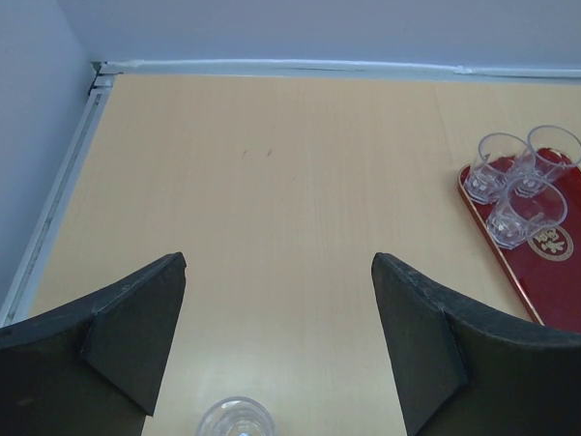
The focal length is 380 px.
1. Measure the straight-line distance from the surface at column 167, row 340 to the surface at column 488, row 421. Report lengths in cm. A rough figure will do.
10 cm
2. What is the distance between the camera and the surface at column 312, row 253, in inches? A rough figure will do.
17 in
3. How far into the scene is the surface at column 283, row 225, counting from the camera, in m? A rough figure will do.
0.46 m
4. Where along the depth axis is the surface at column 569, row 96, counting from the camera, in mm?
581 mm
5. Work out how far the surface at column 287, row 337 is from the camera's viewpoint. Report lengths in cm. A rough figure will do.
39 cm
